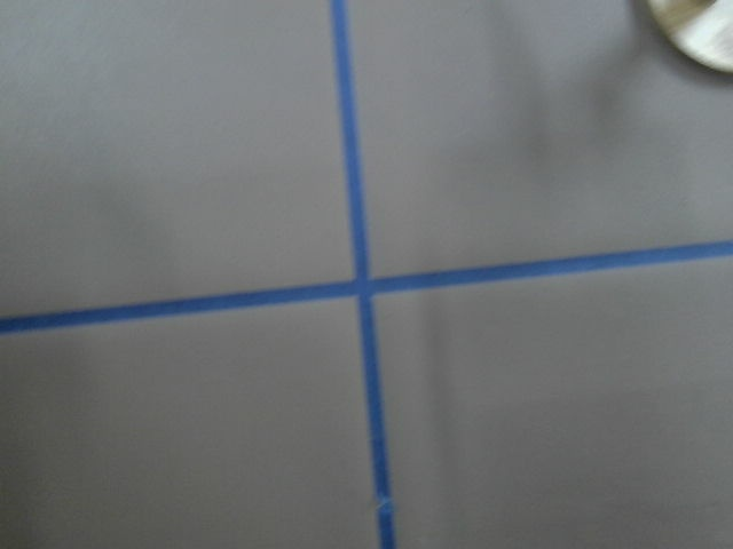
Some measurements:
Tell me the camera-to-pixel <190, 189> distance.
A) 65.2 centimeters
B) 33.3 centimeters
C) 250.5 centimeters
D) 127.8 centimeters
B) 33.3 centimeters
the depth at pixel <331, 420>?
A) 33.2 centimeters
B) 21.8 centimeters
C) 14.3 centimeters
A) 33.2 centimeters
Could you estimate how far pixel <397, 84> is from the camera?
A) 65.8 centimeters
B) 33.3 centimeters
B) 33.3 centimeters
